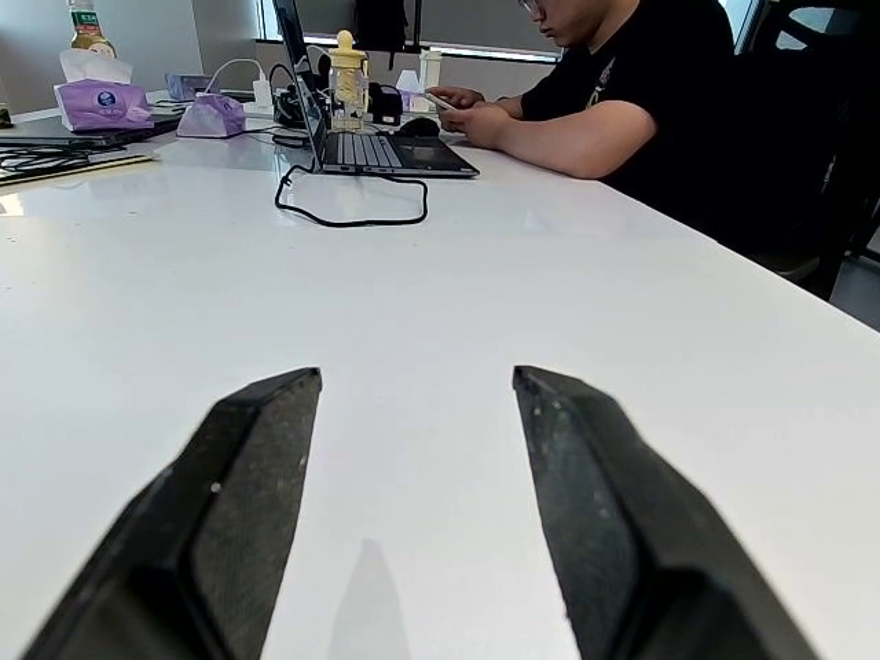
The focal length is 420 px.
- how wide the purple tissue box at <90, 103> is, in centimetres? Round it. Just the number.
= 7
